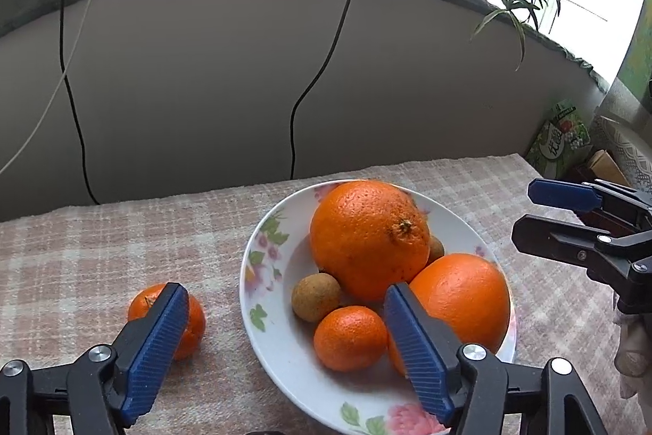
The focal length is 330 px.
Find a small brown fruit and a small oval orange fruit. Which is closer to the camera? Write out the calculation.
Small brown fruit: at (315, 297), depth ≈ 16.6 cm
Small oval orange fruit: at (351, 338), depth ≈ 14.4 cm
Compare the depths: 14.4 < 16.6
Closer: small oval orange fruit
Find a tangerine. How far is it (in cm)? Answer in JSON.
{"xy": [368, 228], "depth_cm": 16.7}
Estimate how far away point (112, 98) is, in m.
0.288
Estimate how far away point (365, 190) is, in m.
0.181
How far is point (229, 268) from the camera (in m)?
0.210
